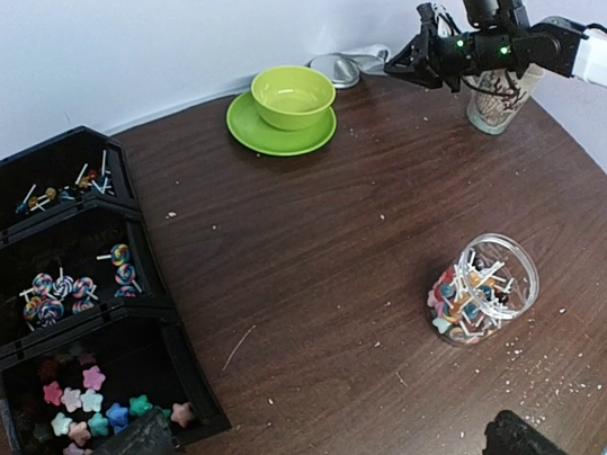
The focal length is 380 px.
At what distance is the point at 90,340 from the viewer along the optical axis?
0.915 ft

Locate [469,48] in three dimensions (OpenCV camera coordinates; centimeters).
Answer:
(20.8, -23.0, 41.6)

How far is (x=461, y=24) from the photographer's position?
0.701m

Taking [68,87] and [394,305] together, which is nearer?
[394,305]

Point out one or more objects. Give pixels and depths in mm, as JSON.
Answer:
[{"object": "candies", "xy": [89, 402], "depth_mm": 290}]

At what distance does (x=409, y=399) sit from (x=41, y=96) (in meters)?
0.579

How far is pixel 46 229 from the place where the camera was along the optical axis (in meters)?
0.316

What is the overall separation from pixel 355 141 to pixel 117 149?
0.320 meters

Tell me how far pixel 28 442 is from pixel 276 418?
0.243 metres

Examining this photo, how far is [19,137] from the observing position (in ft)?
1.411

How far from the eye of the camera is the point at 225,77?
1.828ft

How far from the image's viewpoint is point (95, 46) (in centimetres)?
40.4

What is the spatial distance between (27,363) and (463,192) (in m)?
0.546

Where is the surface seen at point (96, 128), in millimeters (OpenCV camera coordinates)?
(-311, -148, 499)

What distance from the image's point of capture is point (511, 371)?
1.177 feet

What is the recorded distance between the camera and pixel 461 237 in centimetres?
45.3

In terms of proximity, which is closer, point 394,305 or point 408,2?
point 394,305

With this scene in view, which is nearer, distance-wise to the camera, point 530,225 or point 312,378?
point 312,378
